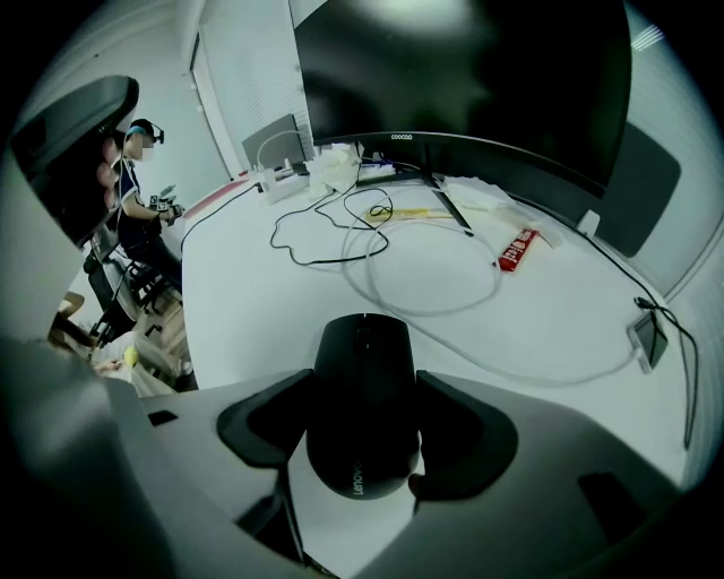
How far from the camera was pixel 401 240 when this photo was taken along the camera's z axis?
0.224 meters

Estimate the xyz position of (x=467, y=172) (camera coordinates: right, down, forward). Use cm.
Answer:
(23.8, -26.5, 30.9)

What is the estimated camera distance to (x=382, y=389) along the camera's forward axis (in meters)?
0.091

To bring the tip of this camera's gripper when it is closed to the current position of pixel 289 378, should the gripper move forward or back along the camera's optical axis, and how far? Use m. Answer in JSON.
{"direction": "back", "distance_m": 0.018}

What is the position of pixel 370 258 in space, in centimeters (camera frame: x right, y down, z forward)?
(0.9, -3.7, 20.8)

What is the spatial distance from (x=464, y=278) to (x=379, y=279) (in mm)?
93

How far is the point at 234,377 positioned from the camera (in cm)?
12.9

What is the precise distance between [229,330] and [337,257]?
0.161 metres

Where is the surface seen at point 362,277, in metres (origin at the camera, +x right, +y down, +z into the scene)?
(-0.001, -0.012, 0.189)

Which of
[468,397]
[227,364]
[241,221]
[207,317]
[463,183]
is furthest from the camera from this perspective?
[241,221]

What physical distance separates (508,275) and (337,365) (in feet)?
0.666

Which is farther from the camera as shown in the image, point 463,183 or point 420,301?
point 463,183

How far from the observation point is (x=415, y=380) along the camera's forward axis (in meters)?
0.101

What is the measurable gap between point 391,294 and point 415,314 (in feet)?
0.106

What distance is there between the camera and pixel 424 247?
0.209m

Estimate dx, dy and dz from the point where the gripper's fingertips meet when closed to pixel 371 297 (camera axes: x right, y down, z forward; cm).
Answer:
(1.5, -4.3, 6.3)

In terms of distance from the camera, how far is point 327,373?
0.101 m

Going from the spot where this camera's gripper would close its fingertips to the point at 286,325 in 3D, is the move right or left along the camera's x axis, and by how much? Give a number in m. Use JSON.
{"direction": "left", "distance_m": 0.070}

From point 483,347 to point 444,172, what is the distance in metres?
0.412

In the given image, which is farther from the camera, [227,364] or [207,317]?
[207,317]

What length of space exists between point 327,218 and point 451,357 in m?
0.285

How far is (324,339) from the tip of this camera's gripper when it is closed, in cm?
2.9

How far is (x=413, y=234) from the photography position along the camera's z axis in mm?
229

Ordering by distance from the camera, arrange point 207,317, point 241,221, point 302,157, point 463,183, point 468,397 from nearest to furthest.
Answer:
point 468,397 < point 207,317 < point 463,183 < point 241,221 < point 302,157

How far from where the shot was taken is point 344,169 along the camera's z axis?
1.071 ft

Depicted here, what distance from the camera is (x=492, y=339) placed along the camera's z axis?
12.2 centimetres

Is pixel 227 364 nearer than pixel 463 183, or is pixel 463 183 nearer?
pixel 227 364
